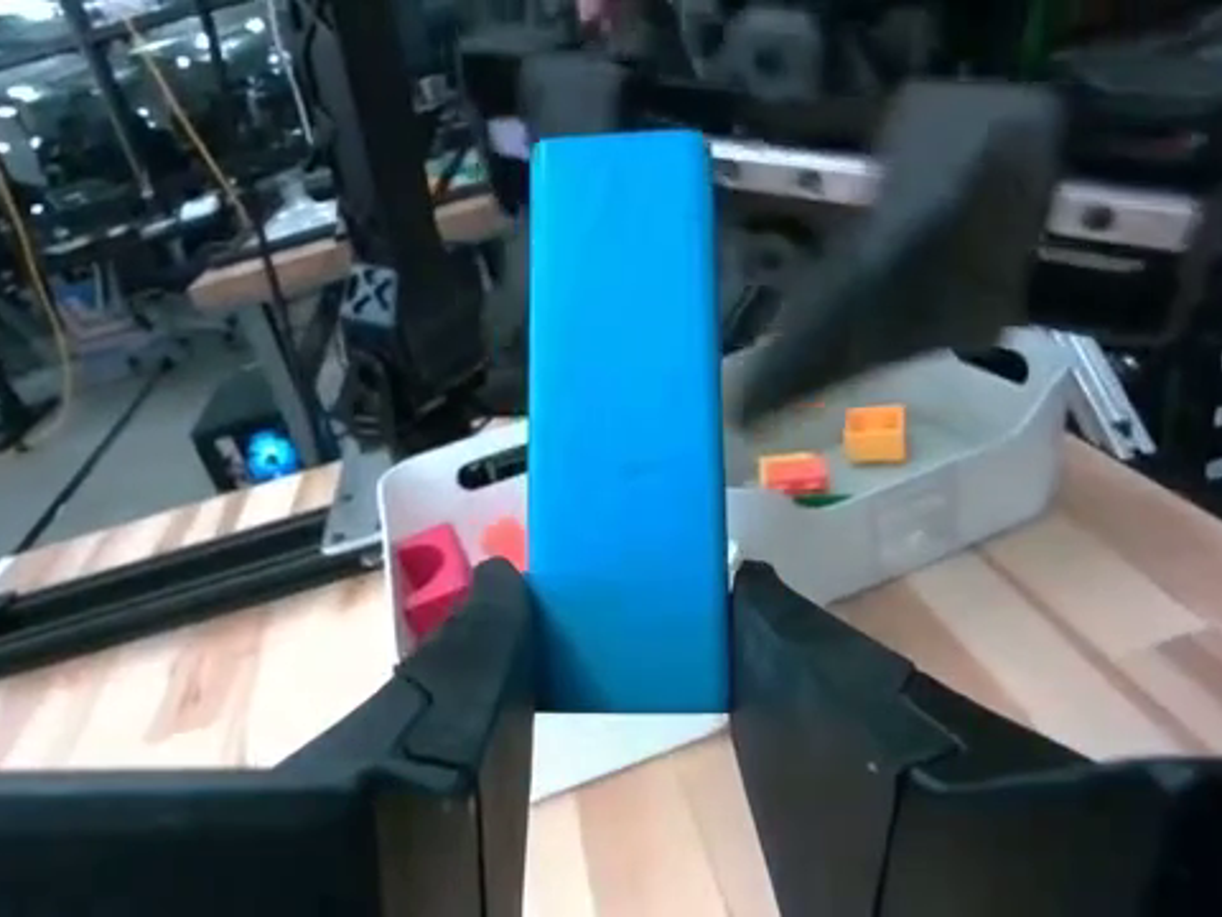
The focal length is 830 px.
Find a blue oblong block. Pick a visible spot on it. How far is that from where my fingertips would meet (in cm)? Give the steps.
Where the fingertips would meet: at (623, 611), depth: about 11.0 cm
Blue oblong block: at (622, 406), depth: about 10.5 cm
Ahead = object depth - fingertip depth = 10.5 - 11.0 = -0.5 cm
Right of the fingertips: about -0.1 cm
Down from the fingertips: about -2.7 cm
Straight-line distance = sqrt(ahead^2 + right^2 + down^2) = sqrt((-0.5)^2 + (-0.1)^2 + (-2.7)^2) = 2.7 cm
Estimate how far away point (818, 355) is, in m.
0.154
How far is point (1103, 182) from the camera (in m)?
0.161
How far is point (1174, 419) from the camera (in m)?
0.535
